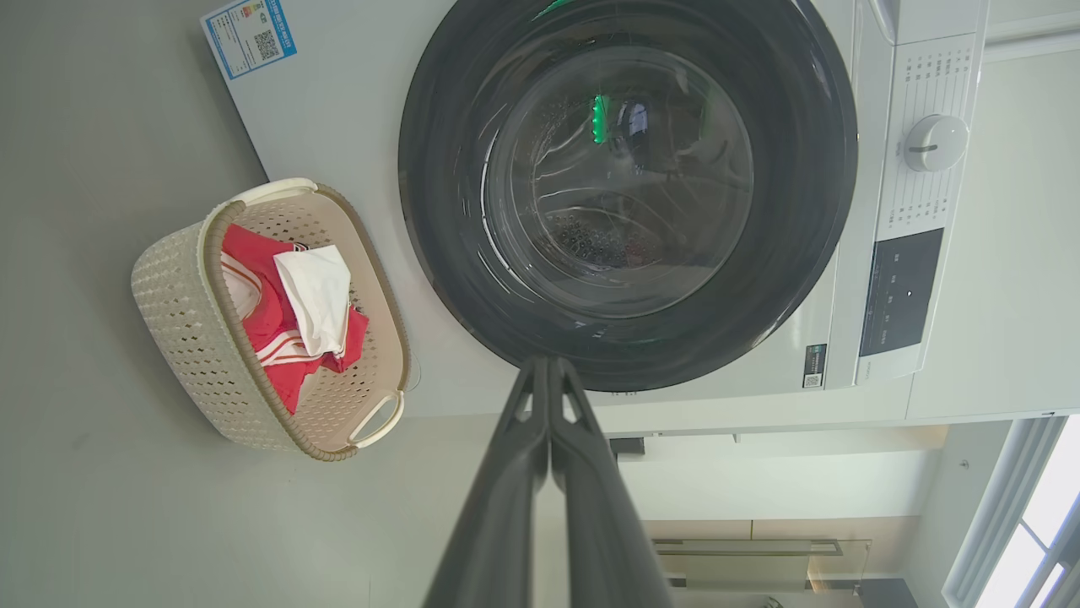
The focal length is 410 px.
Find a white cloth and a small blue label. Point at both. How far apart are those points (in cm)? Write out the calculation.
White cloth: pixel (313, 268), depth: about 45.3 cm
Small blue label: pixel (245, 26), depth: about 44.1 cm
Difference across the image: about 28.6 cm
Depth difference = 45.3 - 44.1 = 1.2 cm
Total distance = sqrt(difference across the image^2 + depth difference^2) = sqrt(28.6^2 + 1.2^2) = 28.6 cm
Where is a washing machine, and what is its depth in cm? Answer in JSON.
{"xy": [646, 176], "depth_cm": 50.4}
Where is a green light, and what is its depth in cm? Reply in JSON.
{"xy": [602, 102], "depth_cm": 48.1}
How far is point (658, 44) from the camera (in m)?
0.43
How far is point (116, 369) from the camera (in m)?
0.38
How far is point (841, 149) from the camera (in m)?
0.38
